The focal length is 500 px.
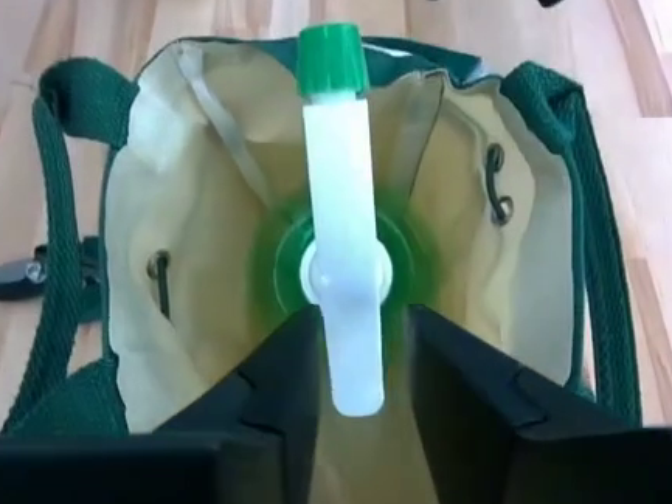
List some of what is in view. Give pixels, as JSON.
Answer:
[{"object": "green spray bottle", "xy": [334, 172]}]

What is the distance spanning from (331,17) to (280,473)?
36.3cm

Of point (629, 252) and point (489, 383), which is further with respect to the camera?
point (629, 252)

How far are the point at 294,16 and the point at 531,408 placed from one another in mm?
359

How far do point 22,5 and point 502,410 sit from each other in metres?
0.459

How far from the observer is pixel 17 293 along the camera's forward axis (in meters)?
0.279

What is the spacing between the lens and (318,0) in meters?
0.369

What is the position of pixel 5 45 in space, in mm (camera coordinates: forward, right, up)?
(360, -244, 152)

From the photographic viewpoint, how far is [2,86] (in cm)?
34.4

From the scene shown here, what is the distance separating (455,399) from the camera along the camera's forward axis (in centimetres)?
7.9

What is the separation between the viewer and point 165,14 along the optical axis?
368 mm

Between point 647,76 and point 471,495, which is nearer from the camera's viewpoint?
point 471,495

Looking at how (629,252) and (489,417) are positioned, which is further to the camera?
(629,252)

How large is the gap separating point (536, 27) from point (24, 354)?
38.6 centimetres

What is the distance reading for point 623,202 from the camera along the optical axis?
29.7cm

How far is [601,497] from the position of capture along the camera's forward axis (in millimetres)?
47

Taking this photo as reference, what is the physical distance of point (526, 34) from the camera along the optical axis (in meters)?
0.351

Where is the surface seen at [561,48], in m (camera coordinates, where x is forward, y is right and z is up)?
(0.345, 0.154, 0.139)
